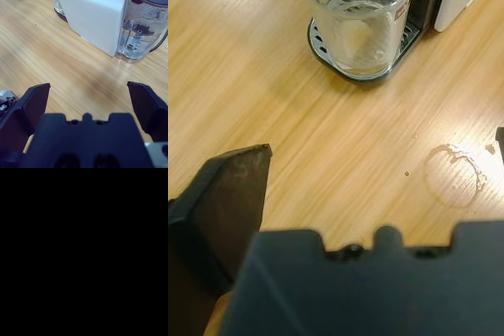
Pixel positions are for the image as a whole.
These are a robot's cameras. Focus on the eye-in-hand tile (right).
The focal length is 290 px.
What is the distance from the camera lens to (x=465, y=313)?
0.041 m

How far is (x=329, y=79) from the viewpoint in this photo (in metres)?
0.283

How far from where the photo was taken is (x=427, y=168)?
0.260m

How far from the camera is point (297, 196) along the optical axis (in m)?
0.270

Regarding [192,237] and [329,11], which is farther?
[329,11]

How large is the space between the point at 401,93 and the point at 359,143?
62mm

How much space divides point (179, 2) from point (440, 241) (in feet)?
1.120

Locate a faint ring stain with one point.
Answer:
(457, 176)

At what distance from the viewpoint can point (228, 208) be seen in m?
0.095

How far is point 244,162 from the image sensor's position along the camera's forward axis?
0.106 metres

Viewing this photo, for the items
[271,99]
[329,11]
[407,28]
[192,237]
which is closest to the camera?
[192,237]

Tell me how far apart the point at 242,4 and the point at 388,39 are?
178mm

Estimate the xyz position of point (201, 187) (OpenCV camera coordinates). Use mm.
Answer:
(-37, 5, 87)

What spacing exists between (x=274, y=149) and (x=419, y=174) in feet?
0.440

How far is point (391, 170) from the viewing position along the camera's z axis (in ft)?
0.863

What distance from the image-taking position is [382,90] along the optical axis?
0.904 ft

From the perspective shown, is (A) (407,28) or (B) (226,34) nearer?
(A) (407,28)

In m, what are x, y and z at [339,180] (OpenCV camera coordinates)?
(0.004, 0.012, 0.268)
